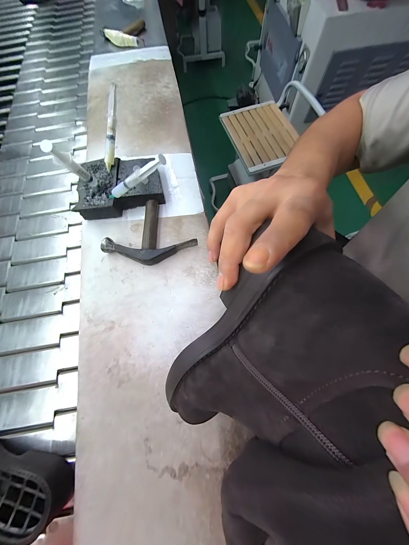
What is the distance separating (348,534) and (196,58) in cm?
271.2

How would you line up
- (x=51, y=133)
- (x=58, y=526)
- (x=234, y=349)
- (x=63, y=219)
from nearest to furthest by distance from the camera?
(x=234, y=349), (x=58, y=526), (x=63, y=219), (x=51, y=133)

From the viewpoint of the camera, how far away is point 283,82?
1179mm

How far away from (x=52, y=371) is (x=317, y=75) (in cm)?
155.5

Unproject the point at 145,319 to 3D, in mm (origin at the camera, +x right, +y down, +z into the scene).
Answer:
(-100, 79, 317)

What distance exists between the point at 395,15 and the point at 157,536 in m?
1.80

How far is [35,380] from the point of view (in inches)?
13.39

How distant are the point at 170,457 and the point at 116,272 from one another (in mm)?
291

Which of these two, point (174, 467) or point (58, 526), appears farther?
point (58, 526)

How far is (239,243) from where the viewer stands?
0.14 meters

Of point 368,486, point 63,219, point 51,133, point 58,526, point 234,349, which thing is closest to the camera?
point 368,486

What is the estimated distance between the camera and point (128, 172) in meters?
0.38

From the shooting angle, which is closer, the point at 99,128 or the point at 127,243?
the point at 127,243

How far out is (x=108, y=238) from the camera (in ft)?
1.12

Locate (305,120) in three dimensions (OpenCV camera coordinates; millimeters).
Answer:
(609, -920, 1131)

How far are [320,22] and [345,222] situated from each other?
1.00 m

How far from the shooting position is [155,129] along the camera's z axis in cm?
46.0

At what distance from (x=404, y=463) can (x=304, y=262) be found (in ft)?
0.31

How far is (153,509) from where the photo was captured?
9.28 inches

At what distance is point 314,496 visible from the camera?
0.09 m

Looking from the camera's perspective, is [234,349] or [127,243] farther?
[127,243]

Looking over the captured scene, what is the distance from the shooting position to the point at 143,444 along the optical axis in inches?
10.13

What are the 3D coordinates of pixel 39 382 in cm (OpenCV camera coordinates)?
(-29.8, 19.9, 33.9)
